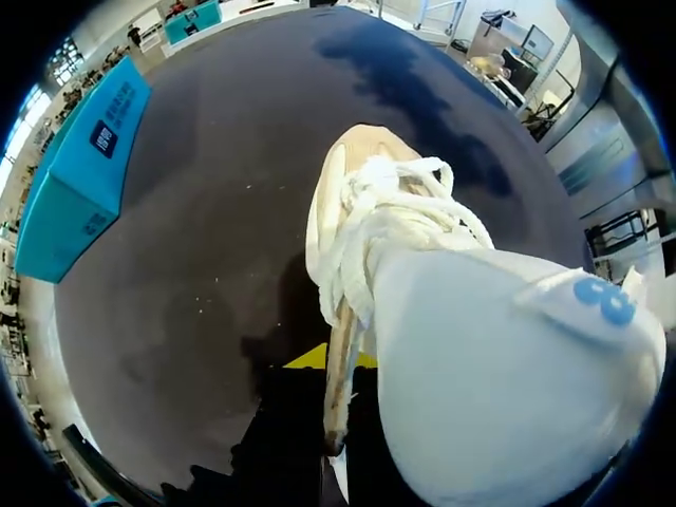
**Question:** How much distance separates the camera from the point at (507, 228)?
A. 39.9 centimetres
B. 85.5 centimetres
C. 183.2 centimetres
D. 18.6 centimetres
**Answer:** D.

**Question:** The point at (488, 187) from the point at (202, 316), distance?
A. 31.5 centimetres
B. 66.7 centimetres
C. 14.9 centimetres
**Answer:** A.

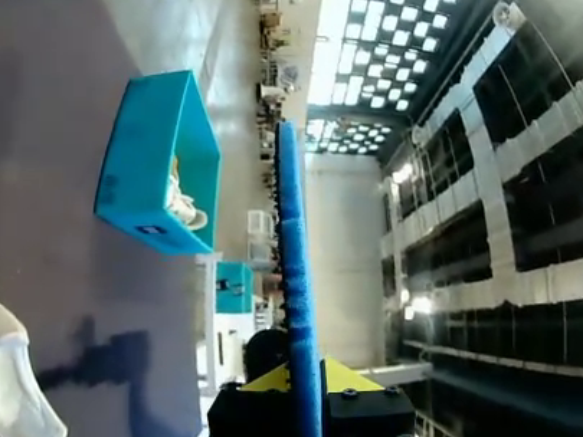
**Question:** How much distance separates the camera from the point at (307, 436)?
A. 10.7 centimetres
B. 6.6 centimetres
**Answer:** B.

**Question:** The point at (197, 20) from the point at (500, 177), distance?
A. 1189.7 centimetres
B. 606.9 centimetres
C. 2332.3 centimetres
**Answer:** B.

